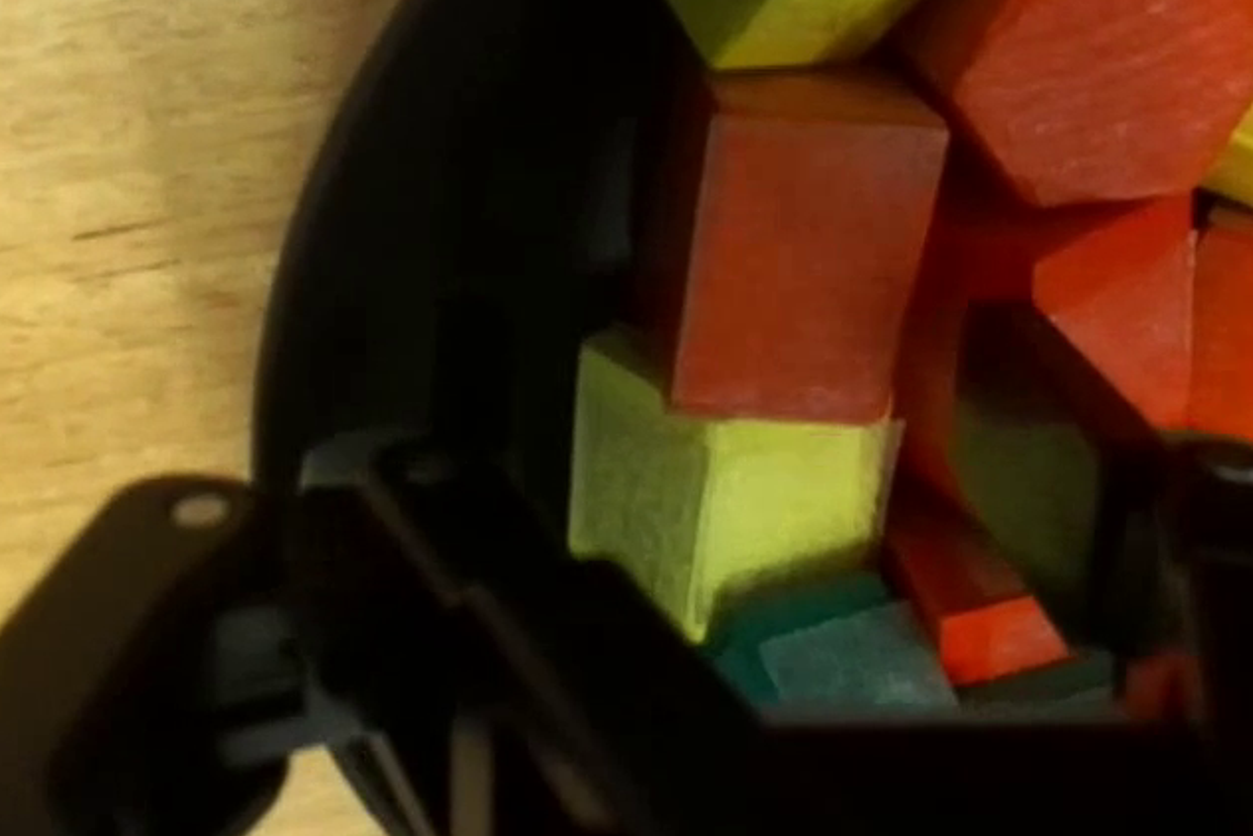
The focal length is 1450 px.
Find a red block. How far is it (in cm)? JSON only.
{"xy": [1095, 38], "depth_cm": 16.1}
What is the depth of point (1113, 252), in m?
0.170
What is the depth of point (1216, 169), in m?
0.186
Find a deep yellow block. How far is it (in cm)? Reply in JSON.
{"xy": [725, 504], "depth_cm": 17.9}
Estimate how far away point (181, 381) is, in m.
0.210
